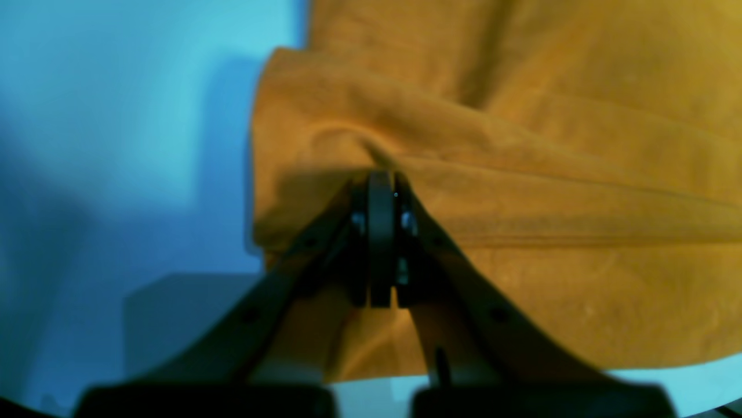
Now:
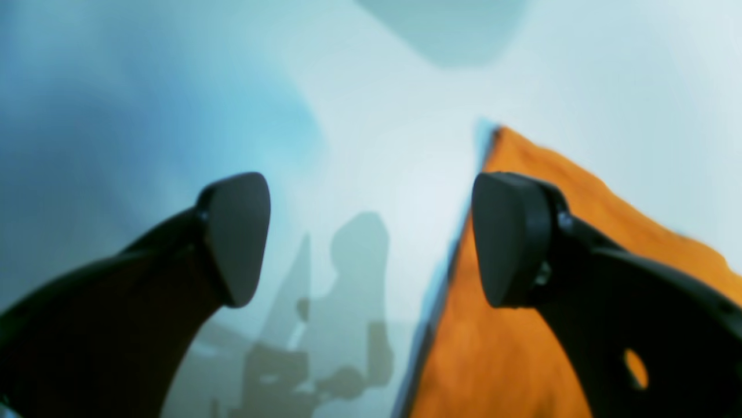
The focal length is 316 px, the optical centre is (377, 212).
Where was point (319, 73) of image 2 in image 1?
out of view
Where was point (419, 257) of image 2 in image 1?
out of view
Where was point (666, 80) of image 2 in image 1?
out of view
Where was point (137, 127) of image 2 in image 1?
out of view
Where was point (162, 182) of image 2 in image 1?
out of view
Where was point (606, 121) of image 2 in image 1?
out of view
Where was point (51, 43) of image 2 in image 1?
out of view
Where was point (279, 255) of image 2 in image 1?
out of view
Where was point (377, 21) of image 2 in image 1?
out of view
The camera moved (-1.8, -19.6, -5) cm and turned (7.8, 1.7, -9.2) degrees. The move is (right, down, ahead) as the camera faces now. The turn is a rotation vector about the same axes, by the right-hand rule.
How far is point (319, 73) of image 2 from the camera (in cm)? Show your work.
Same point in image 1: out of view, so can't triangulate
Estimated depth ≈ 20.0 cm
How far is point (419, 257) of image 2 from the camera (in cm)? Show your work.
Same point in image 1: out of view, so can't triangulate
Estimated depth ≈ 19.9 cm
